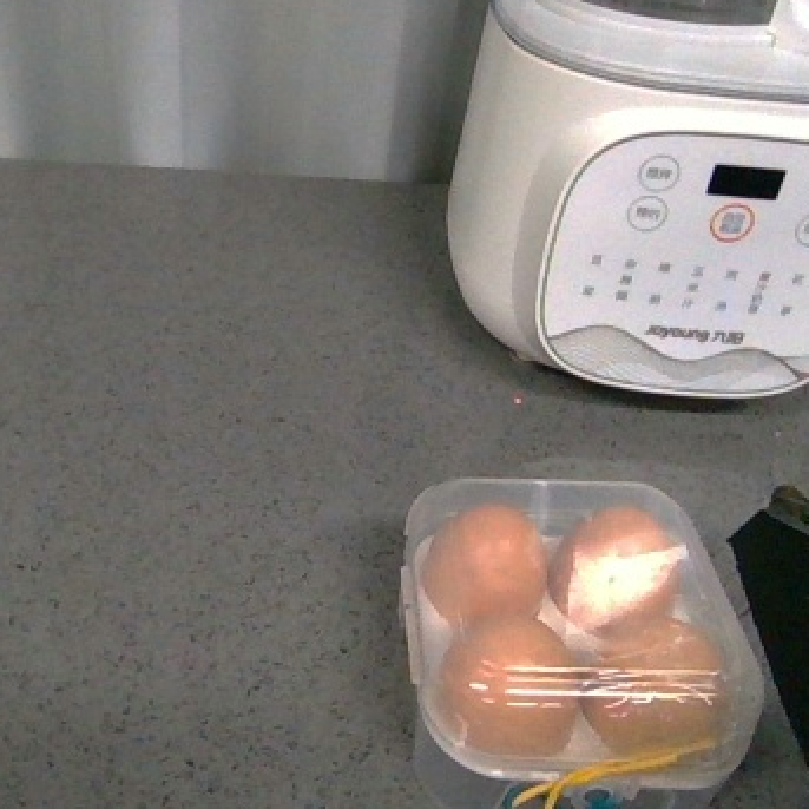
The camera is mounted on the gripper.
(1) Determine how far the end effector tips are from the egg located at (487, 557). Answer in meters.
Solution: Around 0.236 m
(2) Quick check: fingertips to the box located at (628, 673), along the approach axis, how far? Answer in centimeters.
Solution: Around 11.2 cm
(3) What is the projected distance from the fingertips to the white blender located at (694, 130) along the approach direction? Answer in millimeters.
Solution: Around 303 mm
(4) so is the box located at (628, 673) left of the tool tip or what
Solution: No
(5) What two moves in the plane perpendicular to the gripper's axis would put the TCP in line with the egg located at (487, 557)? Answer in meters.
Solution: Right 0.065 m and down 0.160 m
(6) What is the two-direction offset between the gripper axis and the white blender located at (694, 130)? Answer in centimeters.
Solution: Right 16.9 cm and down 5.7 cm
